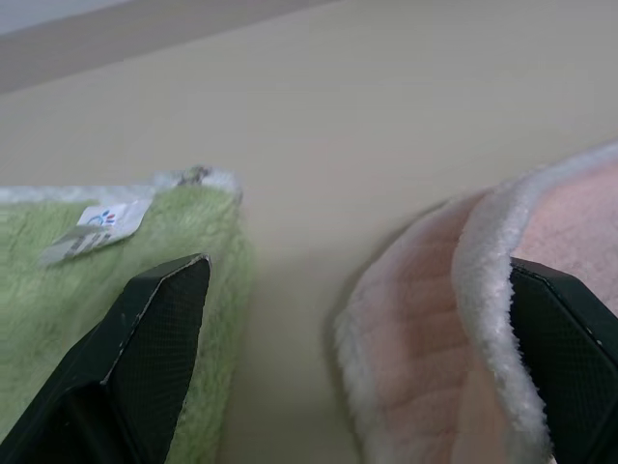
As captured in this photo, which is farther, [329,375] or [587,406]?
[329,375]

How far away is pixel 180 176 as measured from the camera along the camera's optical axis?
146 millimetres

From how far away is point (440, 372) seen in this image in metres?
0.10

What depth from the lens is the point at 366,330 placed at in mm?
125

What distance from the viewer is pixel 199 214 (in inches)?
5.43

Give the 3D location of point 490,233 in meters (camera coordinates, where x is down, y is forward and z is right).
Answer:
(0.000, 0.084, 0.040)

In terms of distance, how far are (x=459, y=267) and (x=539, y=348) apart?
22 millimetres

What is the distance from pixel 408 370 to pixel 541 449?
49mm

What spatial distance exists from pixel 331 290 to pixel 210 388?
0.05 meters

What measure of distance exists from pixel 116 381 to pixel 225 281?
0.245ft

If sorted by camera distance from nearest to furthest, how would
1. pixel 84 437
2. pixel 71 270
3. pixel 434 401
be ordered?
pixel 84 437 < pixel 434 401 < pixel 71 270

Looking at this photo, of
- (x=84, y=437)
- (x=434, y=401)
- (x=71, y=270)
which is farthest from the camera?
(x=71, y=270)

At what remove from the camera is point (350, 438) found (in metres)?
0.11

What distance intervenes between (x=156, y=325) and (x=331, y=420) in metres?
0.07

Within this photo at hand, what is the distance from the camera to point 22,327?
114 mm

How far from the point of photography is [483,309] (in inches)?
2.92

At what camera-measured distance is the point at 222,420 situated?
11.1 centimetres

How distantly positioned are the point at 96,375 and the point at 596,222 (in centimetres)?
13.9

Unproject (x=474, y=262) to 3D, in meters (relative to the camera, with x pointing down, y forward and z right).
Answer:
(0.006, 0.081, 0.035)

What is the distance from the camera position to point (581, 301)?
6.7 centimetres

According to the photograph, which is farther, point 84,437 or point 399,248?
point 399,248

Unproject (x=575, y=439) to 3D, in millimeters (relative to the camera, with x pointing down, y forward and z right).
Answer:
(34, 62, 44)
